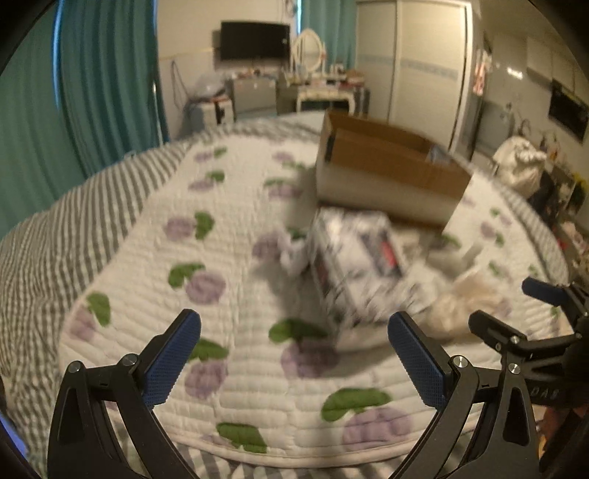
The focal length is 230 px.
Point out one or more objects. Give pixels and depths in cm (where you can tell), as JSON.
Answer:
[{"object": "wall television", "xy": [254, 35]}, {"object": "grey striped cover", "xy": [44, 235]}, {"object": "dressing table", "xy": [324, 92], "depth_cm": 183.5}]

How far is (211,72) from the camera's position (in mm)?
1498

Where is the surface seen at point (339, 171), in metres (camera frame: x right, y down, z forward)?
(0.057, -0.091, 0.258)

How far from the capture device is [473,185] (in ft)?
1.370

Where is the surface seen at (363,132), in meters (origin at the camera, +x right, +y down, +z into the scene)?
(0.134, -0.218, 0.376)

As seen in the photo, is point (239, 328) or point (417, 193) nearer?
point (239, 328)

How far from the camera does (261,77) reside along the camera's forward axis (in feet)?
4.986

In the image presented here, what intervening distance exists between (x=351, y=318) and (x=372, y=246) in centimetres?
6.7

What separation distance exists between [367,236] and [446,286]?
138 millimetres

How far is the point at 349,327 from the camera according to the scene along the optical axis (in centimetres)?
14.7

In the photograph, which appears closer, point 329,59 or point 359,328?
point 359,328

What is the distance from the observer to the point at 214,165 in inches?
15.03

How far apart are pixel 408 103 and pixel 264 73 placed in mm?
1543

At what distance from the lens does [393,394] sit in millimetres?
133

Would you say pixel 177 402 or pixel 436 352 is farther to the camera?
pixel 177 402

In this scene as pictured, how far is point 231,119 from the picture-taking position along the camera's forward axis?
156.8 cm

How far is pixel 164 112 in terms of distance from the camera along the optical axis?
59.42 inches

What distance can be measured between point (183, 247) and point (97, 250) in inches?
5.90
